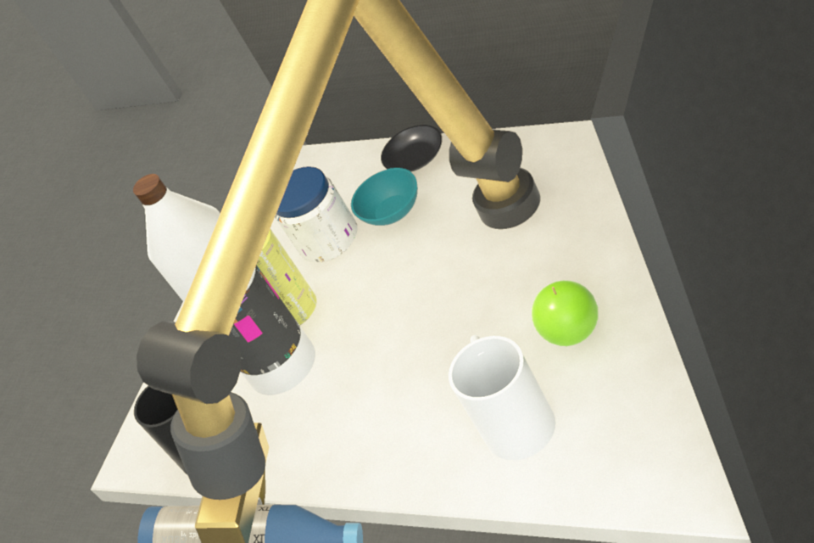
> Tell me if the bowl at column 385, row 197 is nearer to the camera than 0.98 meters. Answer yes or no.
no
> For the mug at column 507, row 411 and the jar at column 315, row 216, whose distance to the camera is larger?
jar
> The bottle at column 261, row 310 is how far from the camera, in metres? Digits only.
1.34
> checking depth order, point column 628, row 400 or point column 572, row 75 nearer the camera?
point column 628, row 400
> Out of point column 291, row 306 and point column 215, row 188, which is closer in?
point column 291, row 306
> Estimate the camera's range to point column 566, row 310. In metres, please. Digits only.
1.25
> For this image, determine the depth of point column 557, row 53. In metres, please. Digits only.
1.60
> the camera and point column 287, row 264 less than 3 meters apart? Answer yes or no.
yes
